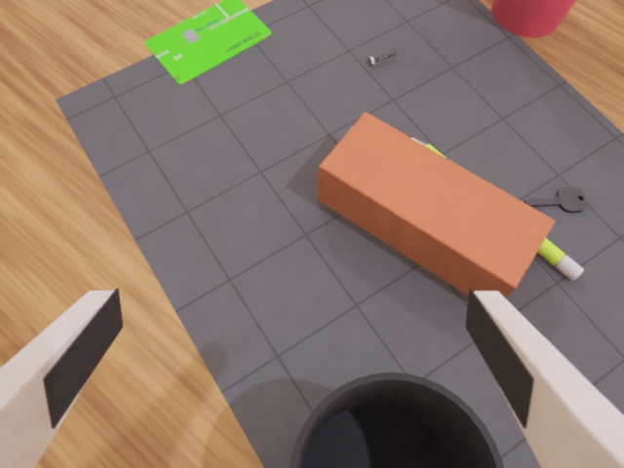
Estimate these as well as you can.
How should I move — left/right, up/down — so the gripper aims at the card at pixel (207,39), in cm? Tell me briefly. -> Jog 7.5 centimeters to the left and 7.6 centimeters up.
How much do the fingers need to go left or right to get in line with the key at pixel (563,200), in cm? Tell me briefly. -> It's 17.5 centimeters to the right.
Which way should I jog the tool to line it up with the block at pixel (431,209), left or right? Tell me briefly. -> That's right.
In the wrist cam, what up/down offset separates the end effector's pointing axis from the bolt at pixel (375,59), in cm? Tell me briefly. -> The bolt at pixel (375,59) is 6.1 centimeters up.
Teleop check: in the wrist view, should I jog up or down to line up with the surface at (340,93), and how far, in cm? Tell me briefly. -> A correction of 3.7 centimeters up.
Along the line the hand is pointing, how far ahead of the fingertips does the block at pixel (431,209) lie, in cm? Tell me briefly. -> I'd say 16.8 centimeters.
